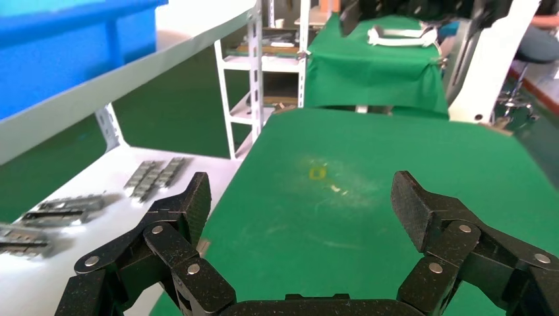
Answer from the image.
The camera sees the spot at pixel x=96, y=74 at a depth of 9.4 inches.
Between the spot at pixel x=458, y=211 and the spot at pixel x=219, y=302, the object deeper in the scene is the spot at pixel x=458, y=211.
Relative to the camera, the spot at pixel x=500, y=45 is deeper than the spot at pixel x=186, y=161 by 29.6 inches.
In this image, the depth of the spot at pixel x=290, y=101 is roughly 69.4 inches.
In this image, the depth of the spot at pixel x=120, y=202 is roughly 25.8 inches.
